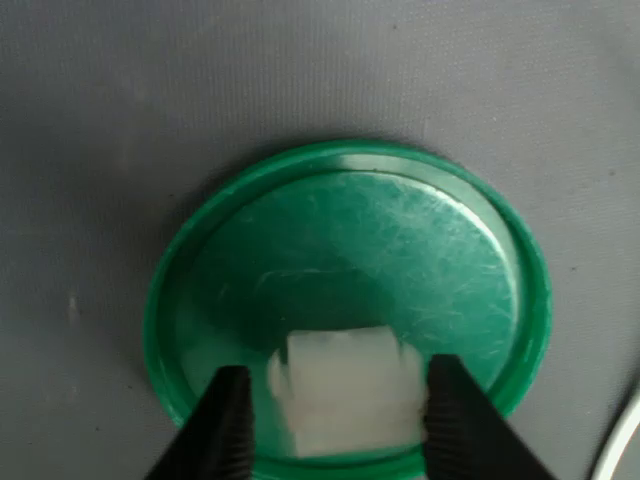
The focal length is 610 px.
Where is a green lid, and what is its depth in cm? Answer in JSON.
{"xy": [401, 229], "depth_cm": 12.1}
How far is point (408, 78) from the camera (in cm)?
11.3
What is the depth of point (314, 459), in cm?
14.6
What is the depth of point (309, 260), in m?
0.122
